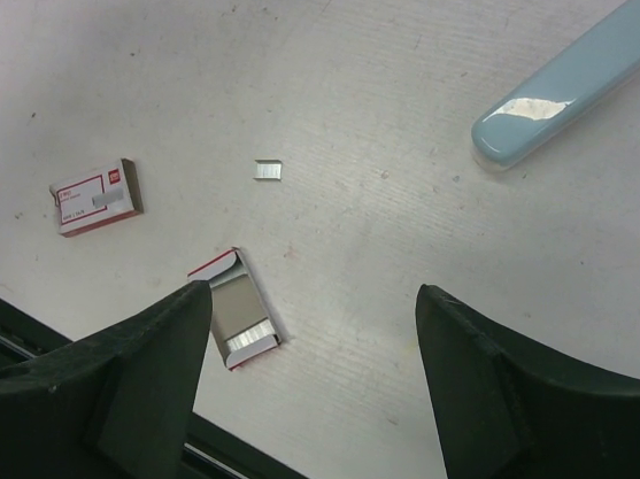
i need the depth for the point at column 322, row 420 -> 281 mm
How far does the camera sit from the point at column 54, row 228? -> 344 mm
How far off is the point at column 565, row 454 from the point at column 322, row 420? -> 238 mm
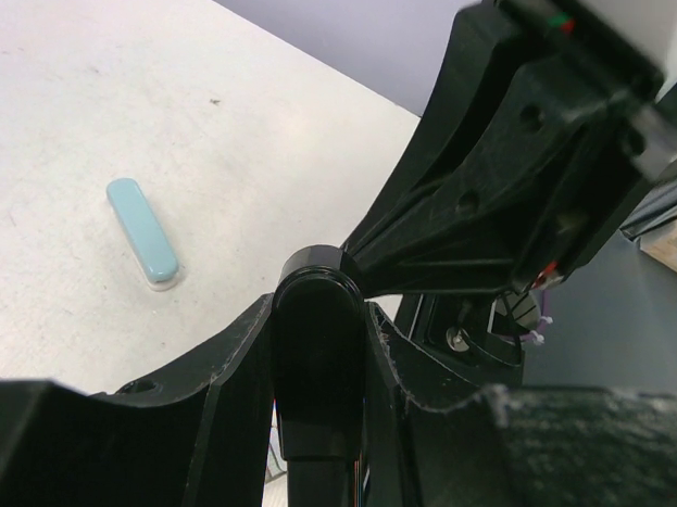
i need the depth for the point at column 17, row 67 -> 474 mm
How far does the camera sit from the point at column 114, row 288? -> 392 mm
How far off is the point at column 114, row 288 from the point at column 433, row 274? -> 328 mm
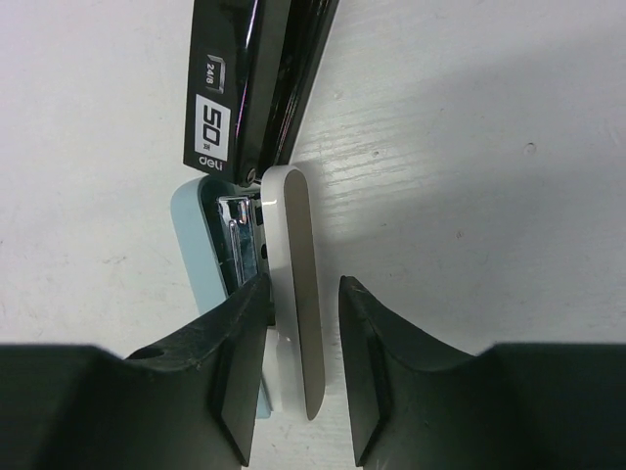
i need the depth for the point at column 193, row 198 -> 147 mm
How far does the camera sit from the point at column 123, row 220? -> 193 mm
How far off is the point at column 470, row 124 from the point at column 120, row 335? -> 201 mm
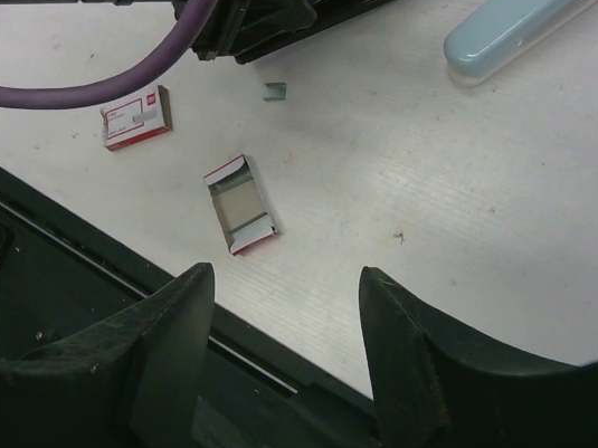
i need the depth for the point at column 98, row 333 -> 85 mm
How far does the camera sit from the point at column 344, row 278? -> 310 mm
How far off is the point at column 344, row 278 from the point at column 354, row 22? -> 191 mm
